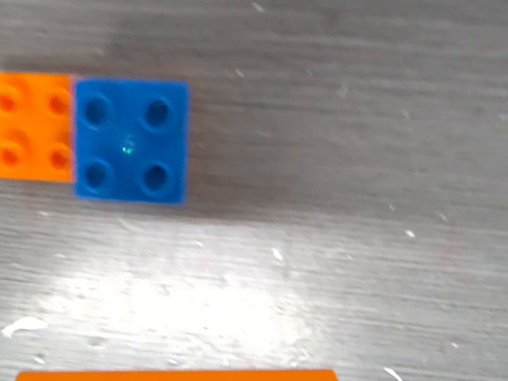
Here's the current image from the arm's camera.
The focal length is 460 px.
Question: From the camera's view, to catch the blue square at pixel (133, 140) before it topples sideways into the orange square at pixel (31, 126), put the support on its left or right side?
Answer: Left.

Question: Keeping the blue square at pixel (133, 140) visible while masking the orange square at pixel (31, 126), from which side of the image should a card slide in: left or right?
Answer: Left.

